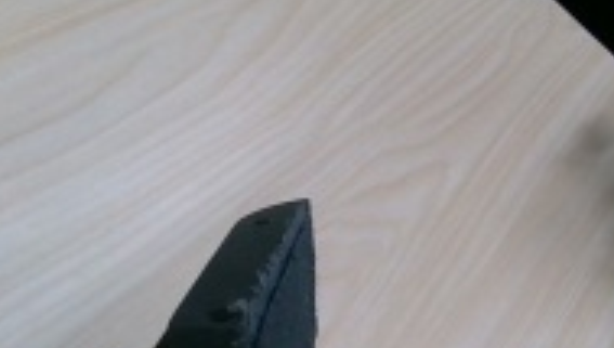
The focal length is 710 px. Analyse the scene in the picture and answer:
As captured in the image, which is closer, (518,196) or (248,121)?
(248,121)

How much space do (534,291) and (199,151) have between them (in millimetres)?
183

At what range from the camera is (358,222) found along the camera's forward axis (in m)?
0.340

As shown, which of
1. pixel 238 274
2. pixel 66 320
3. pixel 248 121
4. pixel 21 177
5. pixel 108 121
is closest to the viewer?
pixel 238 274

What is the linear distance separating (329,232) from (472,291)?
0.078 m

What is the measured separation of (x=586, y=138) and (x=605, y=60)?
0.304 ft

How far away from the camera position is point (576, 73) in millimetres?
478

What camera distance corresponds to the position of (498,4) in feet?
1.595

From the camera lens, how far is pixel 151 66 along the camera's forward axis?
34.7cm

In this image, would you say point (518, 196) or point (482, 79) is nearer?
point (518, 196)

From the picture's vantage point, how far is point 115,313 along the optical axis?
0.276m

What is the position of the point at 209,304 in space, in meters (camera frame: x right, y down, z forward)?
(-0.010, 0.014, 0.077)

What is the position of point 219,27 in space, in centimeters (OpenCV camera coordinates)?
(-4.3, -7.4, 37.6)

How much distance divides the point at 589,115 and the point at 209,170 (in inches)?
10.63

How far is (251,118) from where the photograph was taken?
35.2 centimetres

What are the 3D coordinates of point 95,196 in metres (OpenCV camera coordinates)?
(-0.083, 0.010, 0.301)

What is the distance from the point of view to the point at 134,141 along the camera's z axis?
0.321 meters

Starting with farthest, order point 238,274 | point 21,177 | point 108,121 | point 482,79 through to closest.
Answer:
point 482,79 → point 108,121 → point 21,177 → point 238,274

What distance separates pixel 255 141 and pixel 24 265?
115 mm

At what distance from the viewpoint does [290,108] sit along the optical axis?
364mm

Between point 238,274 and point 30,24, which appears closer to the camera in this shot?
point 238,274

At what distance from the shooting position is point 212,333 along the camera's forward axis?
0.072 metres

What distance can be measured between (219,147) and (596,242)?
0.222 metres
